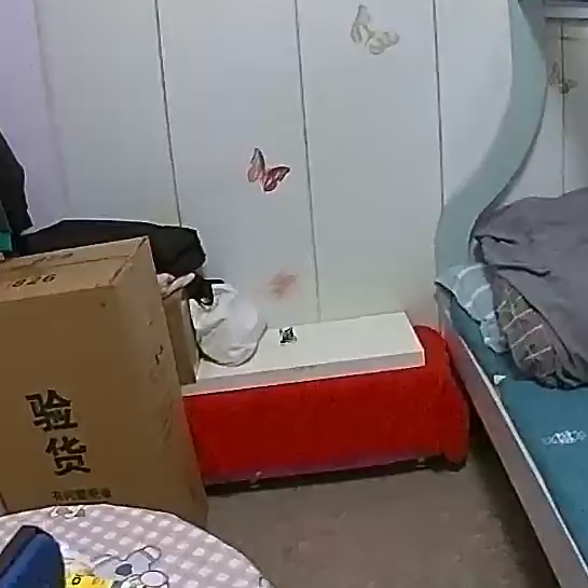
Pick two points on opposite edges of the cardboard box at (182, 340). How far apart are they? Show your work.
Actual size ~ 24.6 cm
Edge pixels: (173, 295), (192, 382)
Apparent size = sqrt((192 - 173)**2 + (382 - 295)**2) = 89 px
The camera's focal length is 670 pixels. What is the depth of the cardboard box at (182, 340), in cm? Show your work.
Distance from the camera = focal length * actual size / apparent size = 670 * 24.6 / 89 = 185.2 cm
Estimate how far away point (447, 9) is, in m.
1.745
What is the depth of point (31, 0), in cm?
157.7
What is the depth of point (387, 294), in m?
2.090
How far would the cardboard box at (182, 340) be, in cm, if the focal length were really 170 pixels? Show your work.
Distance from the camera = focal length * actual size / apparent size = 170 * 24.6 / 89 = 47.0 cm
